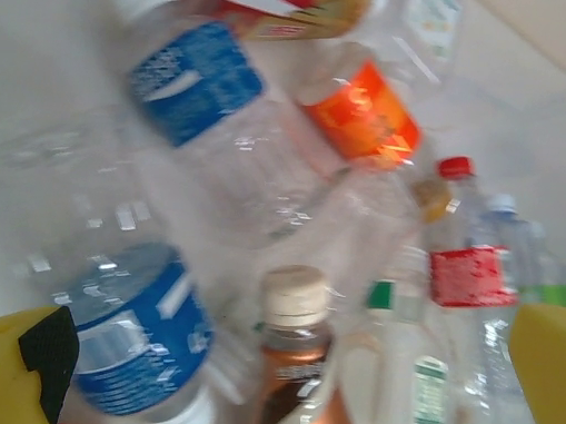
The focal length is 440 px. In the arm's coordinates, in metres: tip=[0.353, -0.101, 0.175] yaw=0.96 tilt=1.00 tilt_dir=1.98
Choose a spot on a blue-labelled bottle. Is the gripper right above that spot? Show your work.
Blue-labelled bottle: at (133, 344)
Where the gripper would land: (131, 326)
Error right in the image ≈ 0.003 m
Error up in the image ≈ -0.006 m
Image right, in the arm's axes = (cos(yaw), sin(yaw)) = (cos(0.96), sin(0.96)) = (0.574, 0.819)
Image up, in the arm's axes = (-sin(yaw), cos(yaw)) = (-0.819, 0.574)
Move = error right * image right + error up * image up = 0.003 * (0.574, 0.819) + (-0.006) * (-0.819, 0.574) = (0.007, -0.001) m
New position = tip + move = (0.353, -0.101) + (0.007, -0.001) = (0.360, -0.102) m
Length of the move = sqrt(0.007^2 + (-0.001)^2) = 0.007 m
Lined up (within 0.02 m)? 0.007 < 0.02, so yes
